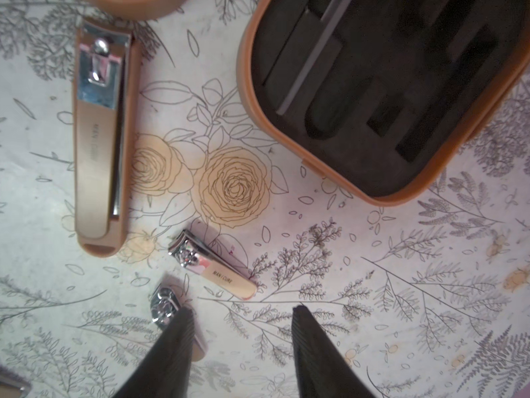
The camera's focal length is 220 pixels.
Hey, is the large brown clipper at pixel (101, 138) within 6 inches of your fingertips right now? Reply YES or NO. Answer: YES
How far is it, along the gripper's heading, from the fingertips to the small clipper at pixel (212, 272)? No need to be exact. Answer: 1 inch
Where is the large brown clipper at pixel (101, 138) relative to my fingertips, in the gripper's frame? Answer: 2.1 inches to the left, 2.7 inches up, 0.8 inches forward
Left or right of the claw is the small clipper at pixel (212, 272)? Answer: left
